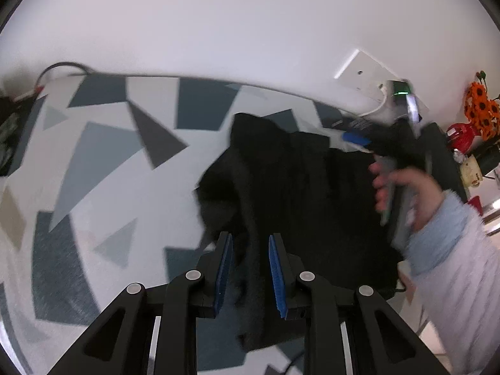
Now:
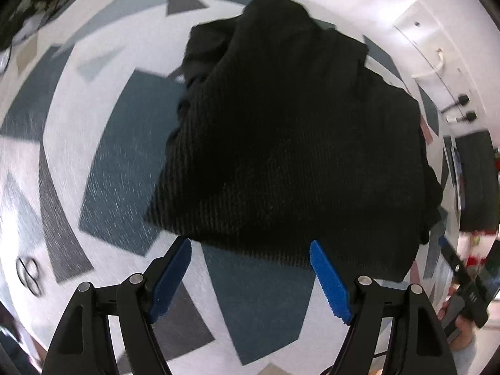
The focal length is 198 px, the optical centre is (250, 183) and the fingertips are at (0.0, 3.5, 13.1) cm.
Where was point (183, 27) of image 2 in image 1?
[180, 184]
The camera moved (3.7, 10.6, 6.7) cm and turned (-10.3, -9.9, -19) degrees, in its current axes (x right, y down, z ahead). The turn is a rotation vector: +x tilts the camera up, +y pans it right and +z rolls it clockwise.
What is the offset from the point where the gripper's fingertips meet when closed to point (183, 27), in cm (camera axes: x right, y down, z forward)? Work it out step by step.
In image 1: (180, 184)
Lens distortion: too large to triangulate
Depth by eye ≈ 14.8 cm
Right of the camera ≈ -6.9 cm
Down from the camera ≈ -16.3 cm
From the fingertips = (right, down, depth) − fingertips = (-6.9, -16.3, 14.8) − (0.0, 3.5, 13.1) = (-6.9, -19.8, 1.7) cm
Would the fingertips close on that exact spot? no
